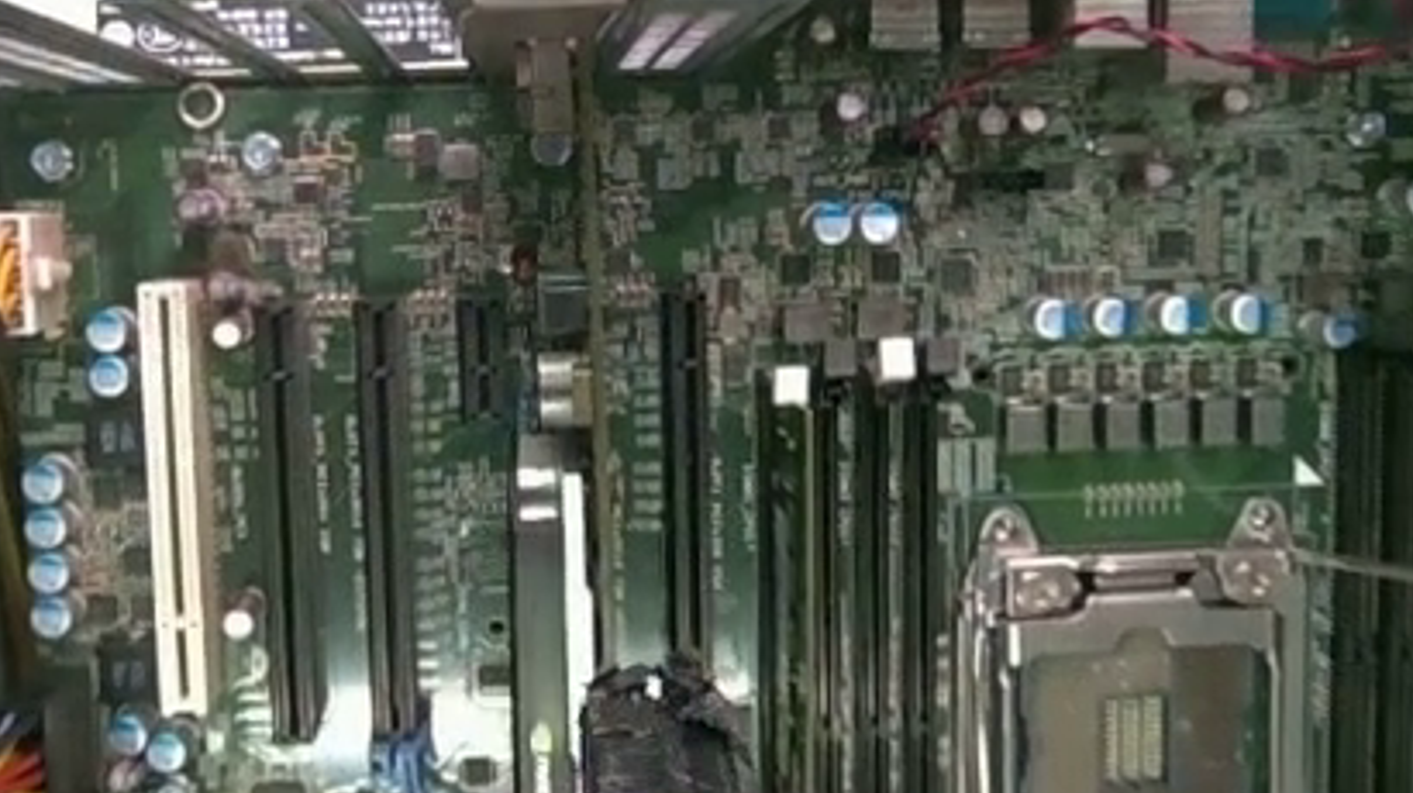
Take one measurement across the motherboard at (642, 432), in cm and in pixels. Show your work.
Physical size ≈ 27.4 cm
Edges: (22, 432), (1335, 432)
Size in the image = 1335 - 22 = 1313 px
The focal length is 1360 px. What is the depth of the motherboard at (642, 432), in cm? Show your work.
Distance = focal length * physical size / size in the image = 1360 * 27.4 / 1313 = 28.4 cm
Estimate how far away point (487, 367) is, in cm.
27.6
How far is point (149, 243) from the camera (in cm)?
27.3
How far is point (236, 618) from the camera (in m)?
0.273
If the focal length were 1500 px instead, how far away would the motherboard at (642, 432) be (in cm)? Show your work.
Distance = focal length * physical size / size in the image = 1500 * 27.4 / 1313 = 31.3 cm
